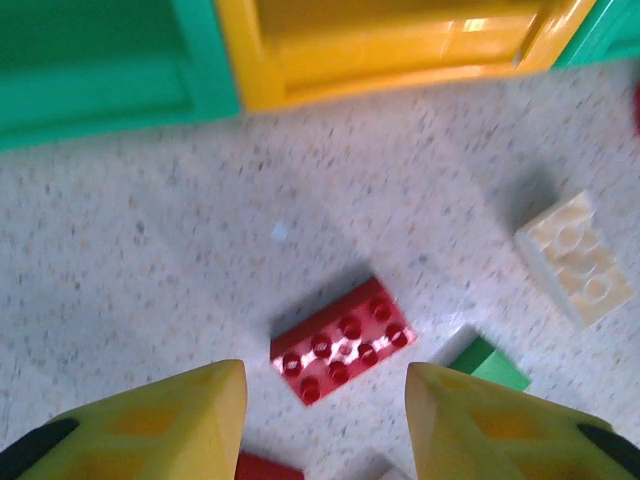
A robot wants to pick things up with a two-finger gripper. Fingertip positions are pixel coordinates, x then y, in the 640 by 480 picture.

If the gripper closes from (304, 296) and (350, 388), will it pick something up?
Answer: Yes

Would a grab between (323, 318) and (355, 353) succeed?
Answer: No

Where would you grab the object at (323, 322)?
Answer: [[311, 294], [366, 375]]

